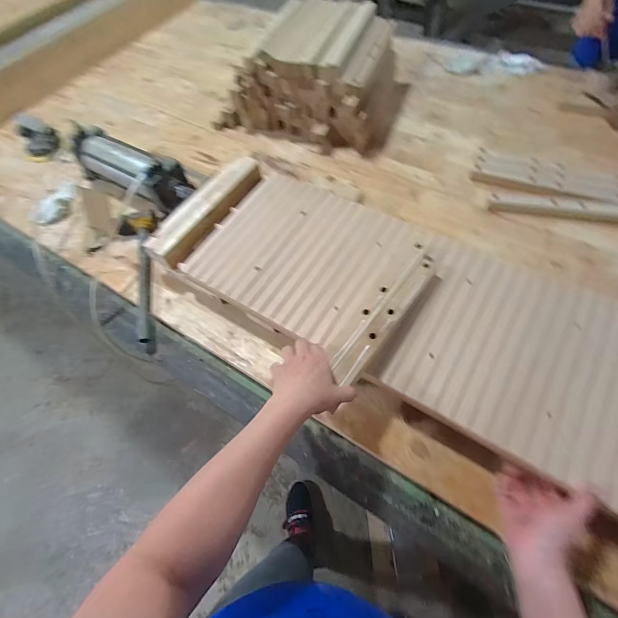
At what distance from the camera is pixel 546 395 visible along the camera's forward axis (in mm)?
503

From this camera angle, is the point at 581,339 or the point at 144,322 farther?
the point at 144,322

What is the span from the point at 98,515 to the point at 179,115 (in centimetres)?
137.0

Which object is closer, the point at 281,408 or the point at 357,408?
the point at 281,408

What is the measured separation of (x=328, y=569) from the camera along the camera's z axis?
3.646 ft

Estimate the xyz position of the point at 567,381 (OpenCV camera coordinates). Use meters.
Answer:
(0.381, 0.107, 0.512)

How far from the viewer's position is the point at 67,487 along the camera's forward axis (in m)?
1.259

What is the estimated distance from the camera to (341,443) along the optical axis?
0.581m

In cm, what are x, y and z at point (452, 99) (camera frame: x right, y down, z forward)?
(40.4, -59.1, 98.1)

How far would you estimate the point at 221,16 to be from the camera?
1.349m

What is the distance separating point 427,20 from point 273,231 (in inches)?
83.85

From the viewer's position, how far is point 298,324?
23.63 inches

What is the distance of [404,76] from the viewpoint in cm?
102.3

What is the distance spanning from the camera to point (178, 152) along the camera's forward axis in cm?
99.0

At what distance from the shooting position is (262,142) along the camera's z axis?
96.2cm

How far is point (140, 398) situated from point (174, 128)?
3.427 feet

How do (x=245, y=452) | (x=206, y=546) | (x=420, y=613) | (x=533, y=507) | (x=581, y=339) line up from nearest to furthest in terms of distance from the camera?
(x=206, y=546), (x=245, y=452), (x=533, y=507), (x=581, y=339), (x=420, y=613)

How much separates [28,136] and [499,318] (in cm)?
126.4

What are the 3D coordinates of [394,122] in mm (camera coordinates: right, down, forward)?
(233, -509, 948)

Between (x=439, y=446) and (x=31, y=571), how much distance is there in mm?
1433

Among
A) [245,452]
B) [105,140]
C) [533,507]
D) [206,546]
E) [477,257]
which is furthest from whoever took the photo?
[105,140]

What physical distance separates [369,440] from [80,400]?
1404 millimetres

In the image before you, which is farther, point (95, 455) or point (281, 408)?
point (95, 455)
